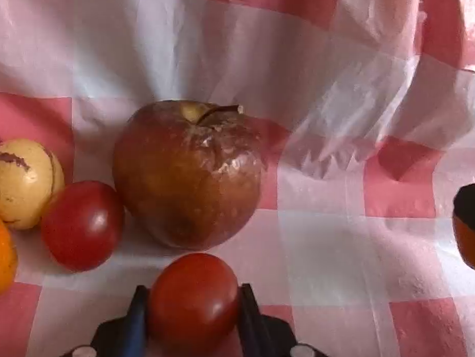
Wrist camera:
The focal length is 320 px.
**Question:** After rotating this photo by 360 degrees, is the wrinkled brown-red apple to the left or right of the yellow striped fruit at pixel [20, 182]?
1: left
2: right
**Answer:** 2

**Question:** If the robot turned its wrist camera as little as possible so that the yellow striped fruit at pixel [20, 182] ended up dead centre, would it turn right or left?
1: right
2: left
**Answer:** 2

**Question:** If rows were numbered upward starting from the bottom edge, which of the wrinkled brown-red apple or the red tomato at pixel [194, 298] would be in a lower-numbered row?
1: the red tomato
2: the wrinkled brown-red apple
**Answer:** 1

